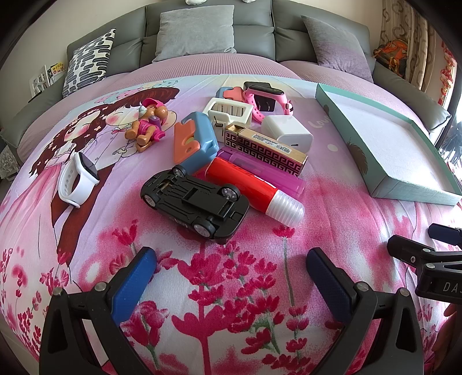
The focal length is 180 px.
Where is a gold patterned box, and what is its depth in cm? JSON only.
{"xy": [244, 140], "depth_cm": 15.2}
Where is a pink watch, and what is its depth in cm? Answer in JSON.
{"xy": [254, 90], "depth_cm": 17.4}
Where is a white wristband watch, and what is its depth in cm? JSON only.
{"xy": [79, 166], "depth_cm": 11.7}
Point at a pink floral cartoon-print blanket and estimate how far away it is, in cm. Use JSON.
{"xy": [241, 307], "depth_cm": 8.5}
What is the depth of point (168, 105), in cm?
23.1
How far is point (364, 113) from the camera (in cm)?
24.2
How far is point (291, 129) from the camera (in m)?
0.153
